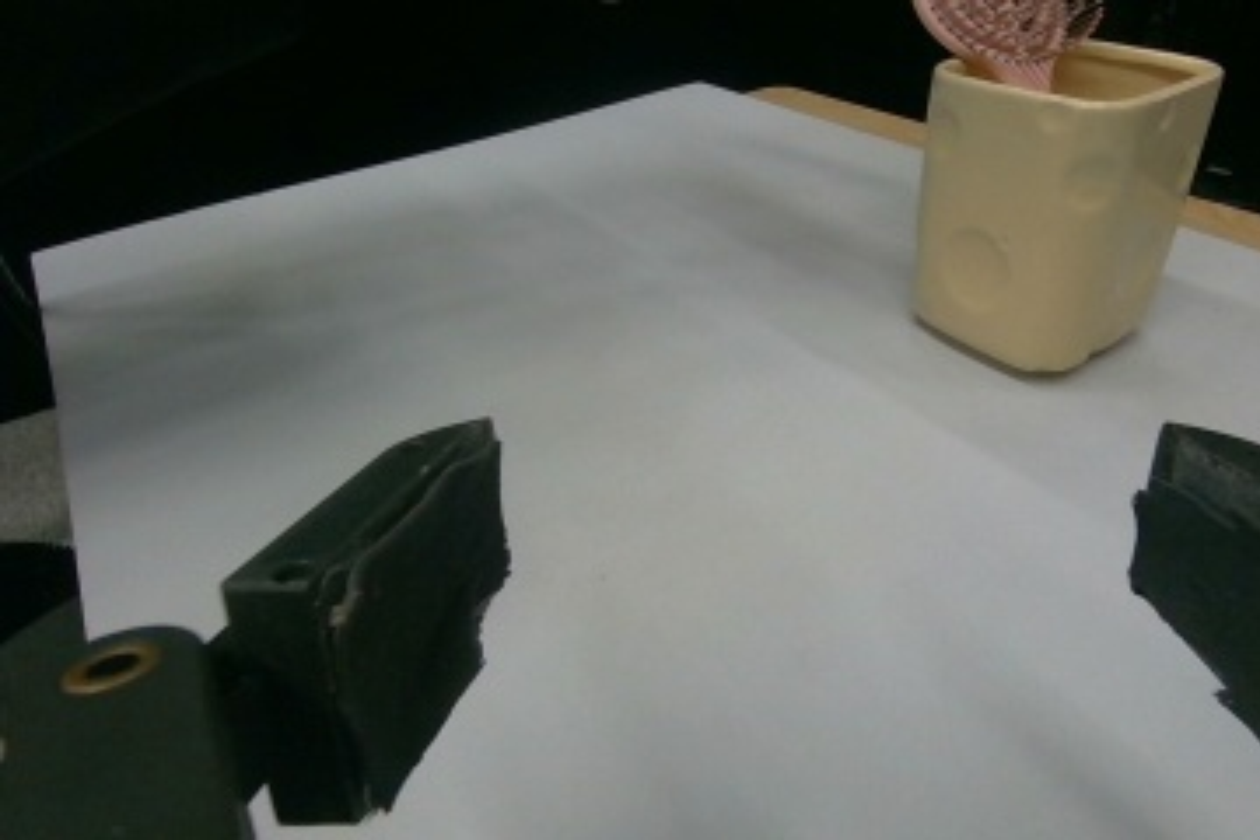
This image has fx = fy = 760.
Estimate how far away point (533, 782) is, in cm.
18.7
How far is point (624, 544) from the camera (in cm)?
24.9
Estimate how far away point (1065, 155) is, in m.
0.249
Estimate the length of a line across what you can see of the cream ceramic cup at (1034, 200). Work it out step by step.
Physical size ≈ 9.6 cm
Edge pixels: (923, 182), (1175, 224)
Apparent size = sqrt((1175 - 923)^2 + (224 - 182)^2) = 255 px
